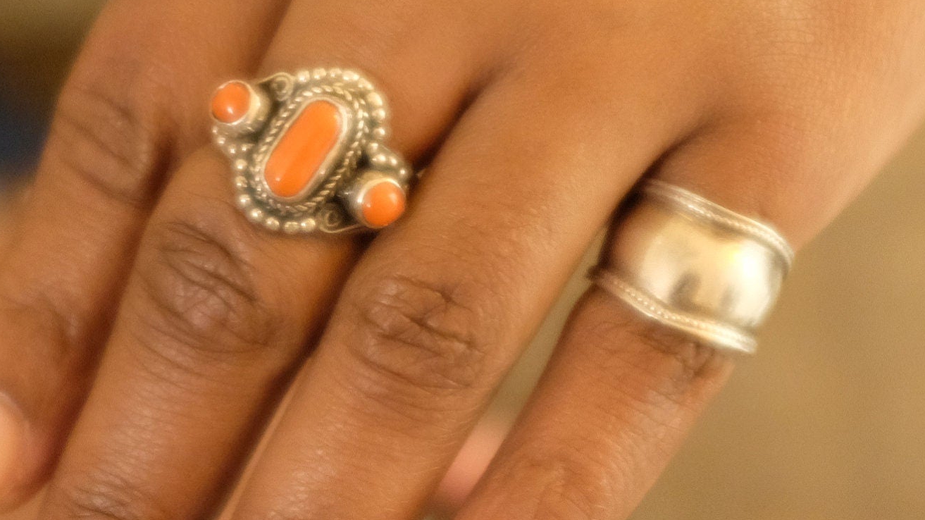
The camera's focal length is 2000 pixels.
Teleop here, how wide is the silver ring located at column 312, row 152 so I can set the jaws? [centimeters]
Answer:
2.4 centimeters
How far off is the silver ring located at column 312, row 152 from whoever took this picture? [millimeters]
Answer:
208 millimeters
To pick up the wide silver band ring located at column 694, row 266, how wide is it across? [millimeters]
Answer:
19 millimeters
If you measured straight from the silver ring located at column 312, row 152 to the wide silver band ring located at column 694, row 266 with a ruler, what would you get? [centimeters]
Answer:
4.1 centimeters
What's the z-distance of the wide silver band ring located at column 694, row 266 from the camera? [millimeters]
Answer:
207 millimeters
